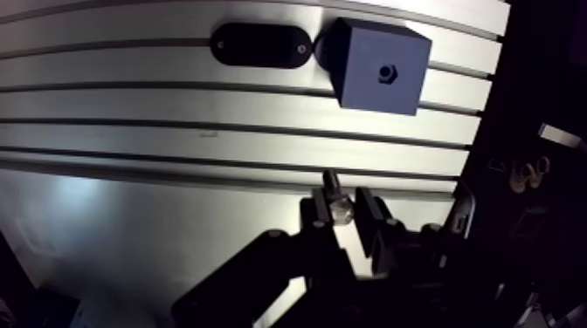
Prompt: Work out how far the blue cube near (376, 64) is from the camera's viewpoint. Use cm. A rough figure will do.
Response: 27 cm.

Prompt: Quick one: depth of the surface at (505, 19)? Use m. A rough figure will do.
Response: 0.30 m.

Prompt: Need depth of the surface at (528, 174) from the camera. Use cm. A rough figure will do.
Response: 143 cm.

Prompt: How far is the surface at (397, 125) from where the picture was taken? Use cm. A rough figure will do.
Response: 38 cm.

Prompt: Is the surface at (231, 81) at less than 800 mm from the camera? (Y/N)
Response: Y.

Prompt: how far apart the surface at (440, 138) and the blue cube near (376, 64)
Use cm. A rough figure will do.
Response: 17 cm.

